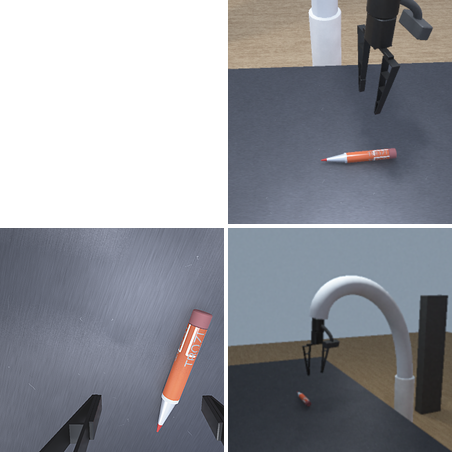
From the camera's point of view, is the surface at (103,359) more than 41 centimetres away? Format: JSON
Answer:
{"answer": false}
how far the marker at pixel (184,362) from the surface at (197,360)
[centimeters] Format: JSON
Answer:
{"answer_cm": 2.7}
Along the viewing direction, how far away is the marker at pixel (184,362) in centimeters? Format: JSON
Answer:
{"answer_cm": 21.7}
